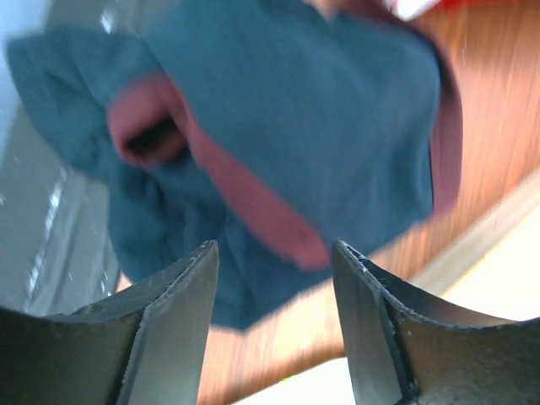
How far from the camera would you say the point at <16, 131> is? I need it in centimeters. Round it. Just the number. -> 26
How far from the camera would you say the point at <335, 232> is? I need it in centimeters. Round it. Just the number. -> 18
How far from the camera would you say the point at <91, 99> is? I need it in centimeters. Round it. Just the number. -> 24
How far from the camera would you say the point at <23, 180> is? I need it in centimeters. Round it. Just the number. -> 26
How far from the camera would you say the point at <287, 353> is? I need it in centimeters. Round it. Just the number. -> 28
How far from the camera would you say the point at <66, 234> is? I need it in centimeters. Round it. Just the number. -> 26
